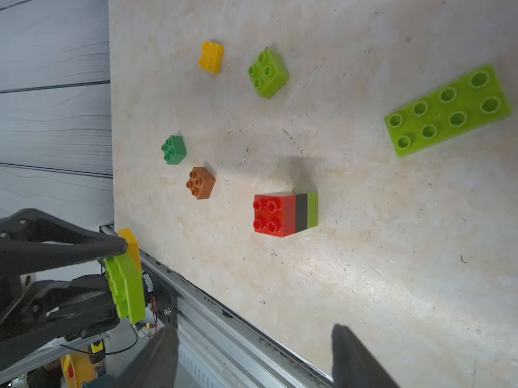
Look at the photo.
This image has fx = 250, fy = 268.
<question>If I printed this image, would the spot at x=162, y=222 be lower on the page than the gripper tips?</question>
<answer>no</answer>
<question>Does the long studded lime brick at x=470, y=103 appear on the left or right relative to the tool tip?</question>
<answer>right</answer>
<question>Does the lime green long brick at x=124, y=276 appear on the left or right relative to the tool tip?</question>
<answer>left</answer>
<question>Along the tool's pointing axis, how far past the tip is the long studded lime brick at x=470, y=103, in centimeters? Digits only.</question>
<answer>10.1</answer>
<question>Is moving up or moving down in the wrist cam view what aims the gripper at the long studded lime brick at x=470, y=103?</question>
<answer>up</answer>
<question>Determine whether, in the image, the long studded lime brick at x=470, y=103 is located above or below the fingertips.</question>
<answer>above</answer>
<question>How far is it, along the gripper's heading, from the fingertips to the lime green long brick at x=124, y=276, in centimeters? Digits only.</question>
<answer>5.0</answer>
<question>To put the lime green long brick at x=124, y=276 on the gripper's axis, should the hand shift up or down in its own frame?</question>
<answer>down</answer>
